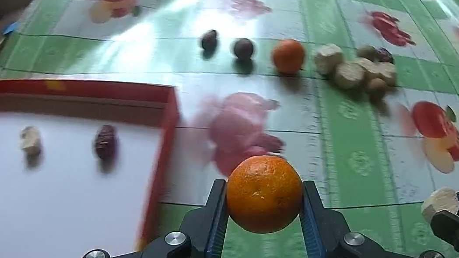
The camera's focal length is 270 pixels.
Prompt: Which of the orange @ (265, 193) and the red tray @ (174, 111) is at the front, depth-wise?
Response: orange

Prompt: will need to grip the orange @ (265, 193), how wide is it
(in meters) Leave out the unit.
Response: 0.031

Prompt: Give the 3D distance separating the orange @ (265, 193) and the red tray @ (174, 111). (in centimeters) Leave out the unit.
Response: 14.1

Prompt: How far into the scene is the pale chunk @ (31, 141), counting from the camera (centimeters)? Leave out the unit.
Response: 17.6

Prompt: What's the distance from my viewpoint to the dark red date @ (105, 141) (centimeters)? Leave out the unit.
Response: 18.9

